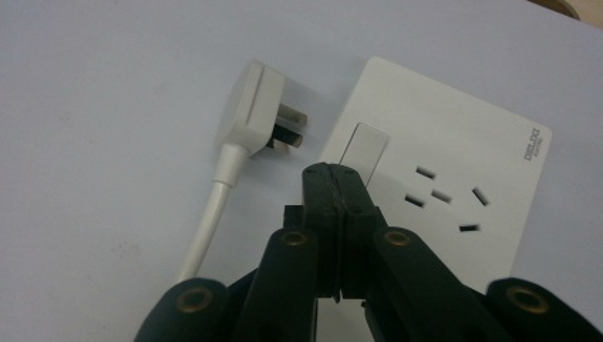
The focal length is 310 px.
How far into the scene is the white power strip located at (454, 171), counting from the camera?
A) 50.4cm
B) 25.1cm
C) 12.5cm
C) 12.5cm
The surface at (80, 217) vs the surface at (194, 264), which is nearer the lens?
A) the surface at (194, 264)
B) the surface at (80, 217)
A) the surface at (194, 264)
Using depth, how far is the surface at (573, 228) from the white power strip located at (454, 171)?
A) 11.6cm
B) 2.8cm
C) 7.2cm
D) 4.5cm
C) 7.2cm
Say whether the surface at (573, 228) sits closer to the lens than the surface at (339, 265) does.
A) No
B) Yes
A) No
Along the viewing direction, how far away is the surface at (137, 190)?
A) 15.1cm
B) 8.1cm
A) 15.1cm
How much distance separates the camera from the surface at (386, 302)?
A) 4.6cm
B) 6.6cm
B) 6.6cm
